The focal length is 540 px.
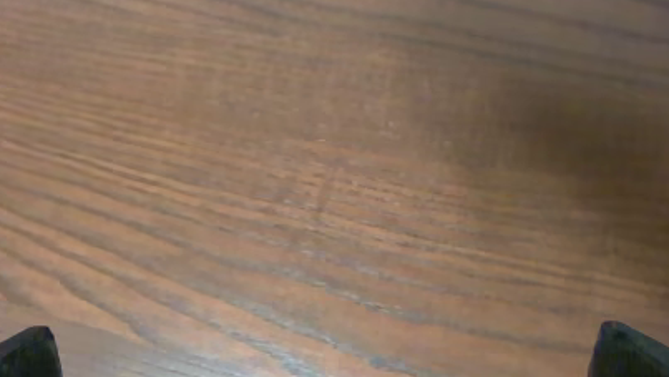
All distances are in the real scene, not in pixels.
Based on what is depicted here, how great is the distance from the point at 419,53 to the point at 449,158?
64 mm

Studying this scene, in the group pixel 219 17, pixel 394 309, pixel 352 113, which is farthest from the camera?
pixel 219 17

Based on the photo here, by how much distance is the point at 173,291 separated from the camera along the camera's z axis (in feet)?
0.97

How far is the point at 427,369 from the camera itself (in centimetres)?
26.8

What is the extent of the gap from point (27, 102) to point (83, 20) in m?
0.06

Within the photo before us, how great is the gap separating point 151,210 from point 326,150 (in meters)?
0.11

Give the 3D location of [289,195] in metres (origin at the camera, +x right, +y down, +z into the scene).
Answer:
(-0.025, 0.003, 0.298)

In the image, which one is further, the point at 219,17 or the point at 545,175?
the point at 219,17

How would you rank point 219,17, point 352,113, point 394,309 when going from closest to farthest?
point 394,309, point 352,113, point 219,17

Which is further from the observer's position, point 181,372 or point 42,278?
point 42,278

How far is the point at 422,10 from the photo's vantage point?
0.31 meters

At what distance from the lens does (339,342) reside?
27.7 centimetres

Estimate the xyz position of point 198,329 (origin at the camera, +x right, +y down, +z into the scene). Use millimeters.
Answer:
(-73, 75, 289)

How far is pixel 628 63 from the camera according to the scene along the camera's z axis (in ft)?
0.94

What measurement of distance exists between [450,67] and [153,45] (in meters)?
0.18

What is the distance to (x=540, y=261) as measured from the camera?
0.27 metres

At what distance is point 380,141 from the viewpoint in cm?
29.7

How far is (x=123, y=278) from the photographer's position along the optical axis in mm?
301

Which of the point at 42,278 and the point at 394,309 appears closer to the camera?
the point at 394,309

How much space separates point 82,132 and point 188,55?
80mm

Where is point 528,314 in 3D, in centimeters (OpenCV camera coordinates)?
(9.5, 6.1, 26.7)

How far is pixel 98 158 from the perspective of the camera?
320 millimetres

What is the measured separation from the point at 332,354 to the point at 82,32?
0.26 metres
